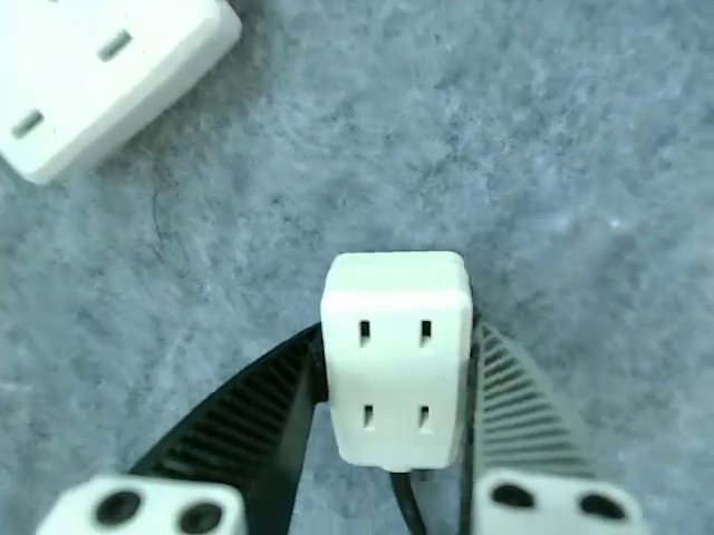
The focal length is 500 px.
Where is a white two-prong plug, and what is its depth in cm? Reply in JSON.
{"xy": [397, 309], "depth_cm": 10.4}
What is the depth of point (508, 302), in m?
0.13
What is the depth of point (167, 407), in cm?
14.2
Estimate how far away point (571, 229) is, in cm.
12.2
